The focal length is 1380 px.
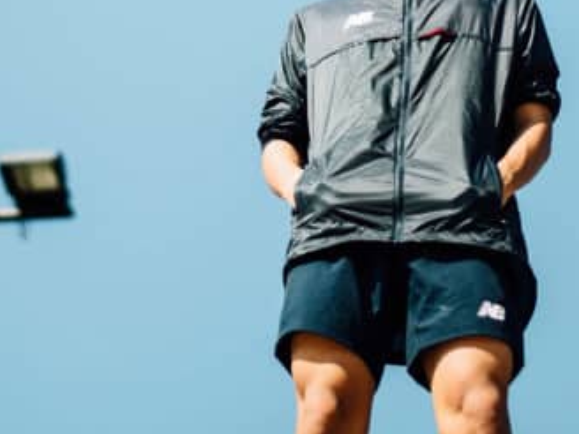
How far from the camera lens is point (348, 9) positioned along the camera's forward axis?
15.8 ft

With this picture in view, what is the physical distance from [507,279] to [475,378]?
1.33 feet

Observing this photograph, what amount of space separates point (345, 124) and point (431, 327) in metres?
0.82

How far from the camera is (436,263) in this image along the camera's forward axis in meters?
4.00

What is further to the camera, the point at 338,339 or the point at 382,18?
the point at 382,18

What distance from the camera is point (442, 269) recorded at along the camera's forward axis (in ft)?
13.1

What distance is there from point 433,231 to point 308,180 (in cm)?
49

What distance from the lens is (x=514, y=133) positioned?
4544 millimetres

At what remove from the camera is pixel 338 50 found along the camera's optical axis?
4677 mm

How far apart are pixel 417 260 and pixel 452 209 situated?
0.18 meters

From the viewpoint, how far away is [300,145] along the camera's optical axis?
4.81 metres

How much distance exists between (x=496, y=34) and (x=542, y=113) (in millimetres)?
307

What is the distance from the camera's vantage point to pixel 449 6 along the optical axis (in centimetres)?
465

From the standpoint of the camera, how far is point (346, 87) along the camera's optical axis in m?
4.54

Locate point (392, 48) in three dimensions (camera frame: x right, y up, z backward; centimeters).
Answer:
(34, 56, -458)

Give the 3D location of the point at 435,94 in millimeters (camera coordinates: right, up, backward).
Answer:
(460, 388, -4386)

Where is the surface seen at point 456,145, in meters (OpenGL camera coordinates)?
(0.51, 0.22, -4.21)

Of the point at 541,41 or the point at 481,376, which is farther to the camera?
the point at 541,41

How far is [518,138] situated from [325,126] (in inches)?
24.3

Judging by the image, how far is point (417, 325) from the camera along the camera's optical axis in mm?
3957

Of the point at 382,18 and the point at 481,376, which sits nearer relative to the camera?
the point at 481,376
